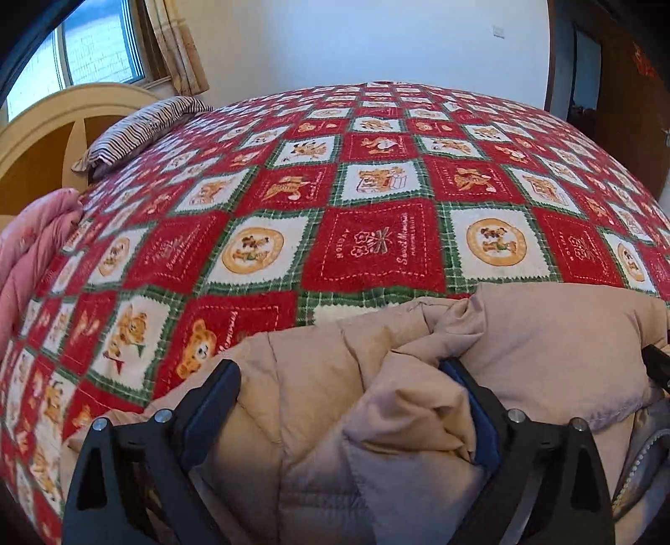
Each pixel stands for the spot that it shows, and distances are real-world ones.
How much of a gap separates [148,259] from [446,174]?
0.955 feet

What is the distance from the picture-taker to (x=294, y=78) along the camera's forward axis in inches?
47.91

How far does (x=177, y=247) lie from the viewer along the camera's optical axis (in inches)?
7.60

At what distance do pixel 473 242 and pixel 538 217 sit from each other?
0.083m

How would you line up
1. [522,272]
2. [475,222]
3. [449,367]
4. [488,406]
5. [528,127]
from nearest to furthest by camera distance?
[488,406] → [449,367] → [522,272] → [475,222] → [528,127]

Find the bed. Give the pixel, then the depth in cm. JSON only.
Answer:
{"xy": [377, 188], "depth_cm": 21.3}

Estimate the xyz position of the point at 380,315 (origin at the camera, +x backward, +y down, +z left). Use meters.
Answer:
(-0.120, 0.012, -0.019)

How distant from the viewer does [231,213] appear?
0.218 metres

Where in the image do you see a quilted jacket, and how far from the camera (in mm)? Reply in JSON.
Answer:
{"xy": [419, 377], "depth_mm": 81}

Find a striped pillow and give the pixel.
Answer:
(138, 130)

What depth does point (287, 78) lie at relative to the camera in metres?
1.213

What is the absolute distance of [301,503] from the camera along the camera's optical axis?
2.89 inches

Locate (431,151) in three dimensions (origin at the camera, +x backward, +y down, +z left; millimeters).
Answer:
(-253, -159, -107)

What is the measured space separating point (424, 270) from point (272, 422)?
0.117m

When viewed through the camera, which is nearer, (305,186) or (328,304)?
(328,304)

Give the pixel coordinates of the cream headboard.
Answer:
(50,121)

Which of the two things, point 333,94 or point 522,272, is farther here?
point 333,94

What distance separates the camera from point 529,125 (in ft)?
1.247

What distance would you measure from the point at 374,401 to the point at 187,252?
18.8cm

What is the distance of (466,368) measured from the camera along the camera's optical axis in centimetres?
9.3

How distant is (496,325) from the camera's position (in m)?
0.094
